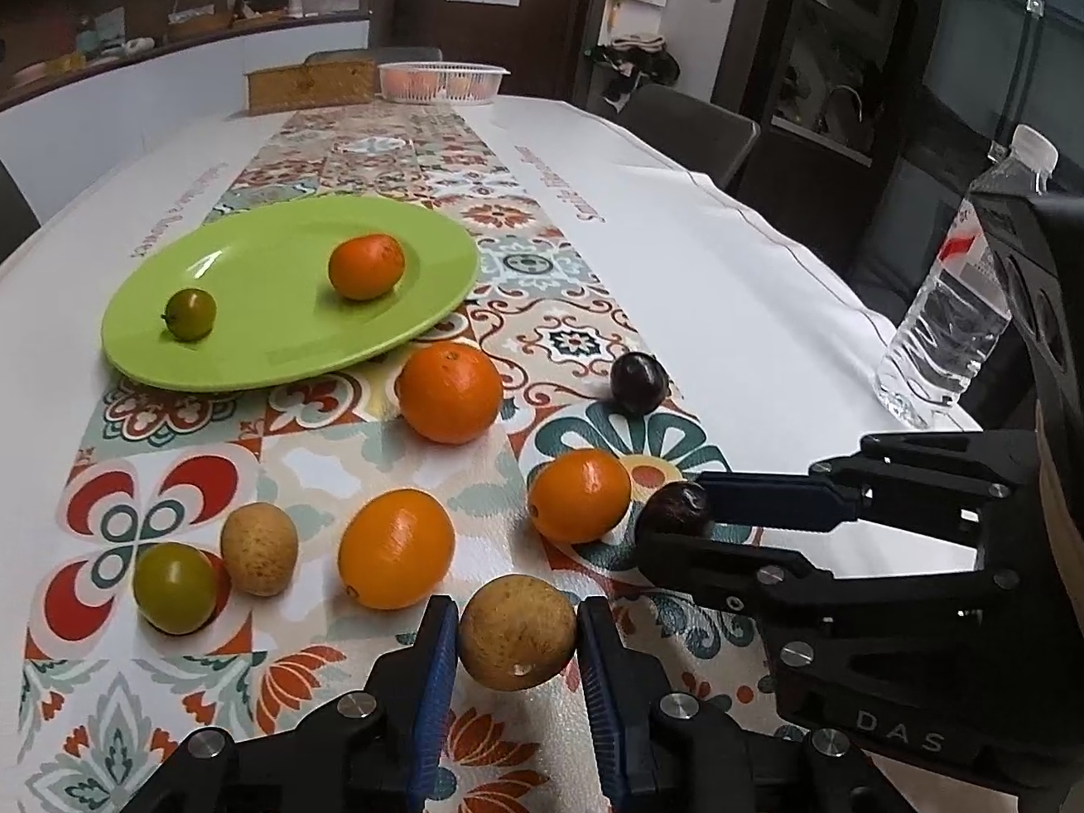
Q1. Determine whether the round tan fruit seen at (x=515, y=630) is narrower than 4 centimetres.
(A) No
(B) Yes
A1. (B) Yes

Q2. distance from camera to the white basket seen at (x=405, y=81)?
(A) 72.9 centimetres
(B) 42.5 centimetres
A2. (A) 72.9 centimetres

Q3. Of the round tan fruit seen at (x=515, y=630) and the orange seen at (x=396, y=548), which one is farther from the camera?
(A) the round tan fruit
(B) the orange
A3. (B) the orange

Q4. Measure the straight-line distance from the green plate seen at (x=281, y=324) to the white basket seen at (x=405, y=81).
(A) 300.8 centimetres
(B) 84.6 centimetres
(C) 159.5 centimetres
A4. (B) 84.6 centimetres

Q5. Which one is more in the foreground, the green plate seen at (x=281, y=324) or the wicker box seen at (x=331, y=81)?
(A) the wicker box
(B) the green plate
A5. (B) the green plate

